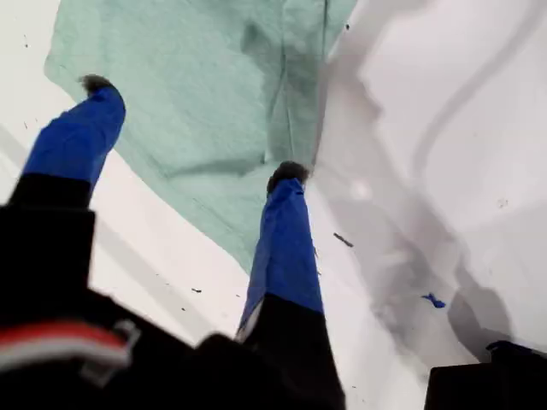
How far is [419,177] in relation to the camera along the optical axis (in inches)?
10.29

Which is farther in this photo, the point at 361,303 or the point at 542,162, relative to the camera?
the point at 361,303

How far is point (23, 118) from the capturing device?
1.377 feet

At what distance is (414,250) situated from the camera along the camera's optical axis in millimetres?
280

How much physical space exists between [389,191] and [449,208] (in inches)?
1.47

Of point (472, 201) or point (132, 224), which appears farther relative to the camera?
point (132, 224)

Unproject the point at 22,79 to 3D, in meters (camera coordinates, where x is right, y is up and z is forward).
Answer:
(-0.232, 0.118, 0.396)

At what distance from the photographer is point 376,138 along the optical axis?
0.871 ft

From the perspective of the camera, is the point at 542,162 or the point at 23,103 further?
the point at 23,103

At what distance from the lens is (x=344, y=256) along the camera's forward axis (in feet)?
1.008

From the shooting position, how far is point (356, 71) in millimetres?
255

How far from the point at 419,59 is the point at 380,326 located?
0.618 feet

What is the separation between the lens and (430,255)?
10.85 inches

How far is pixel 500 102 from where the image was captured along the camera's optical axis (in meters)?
0.227

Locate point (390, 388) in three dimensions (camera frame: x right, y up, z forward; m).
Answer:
(0.092, -0.142, 0.328)

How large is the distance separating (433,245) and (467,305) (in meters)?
0.046

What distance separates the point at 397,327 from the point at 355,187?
0.358 ft

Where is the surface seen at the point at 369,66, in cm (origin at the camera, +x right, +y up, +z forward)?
(5.9, 8.3, 25.1)

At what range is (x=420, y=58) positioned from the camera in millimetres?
237

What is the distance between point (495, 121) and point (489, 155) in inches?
0.76

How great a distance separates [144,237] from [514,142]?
312 millimetres
